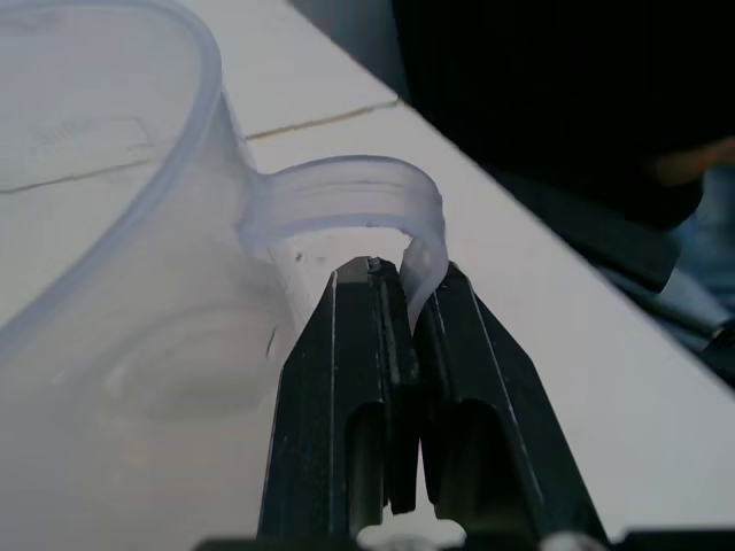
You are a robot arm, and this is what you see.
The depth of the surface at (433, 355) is 2.5 in.
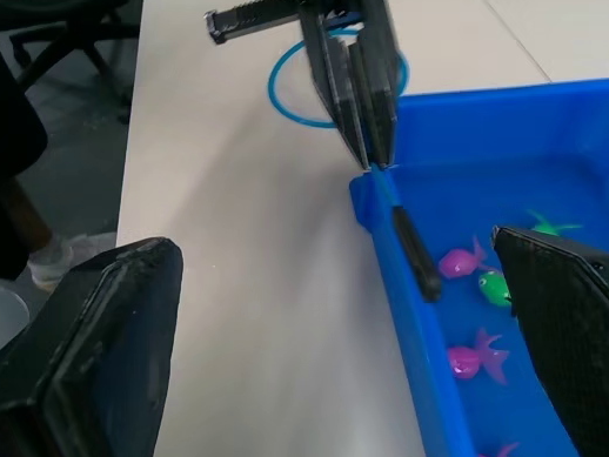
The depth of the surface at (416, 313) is 8.2 in.
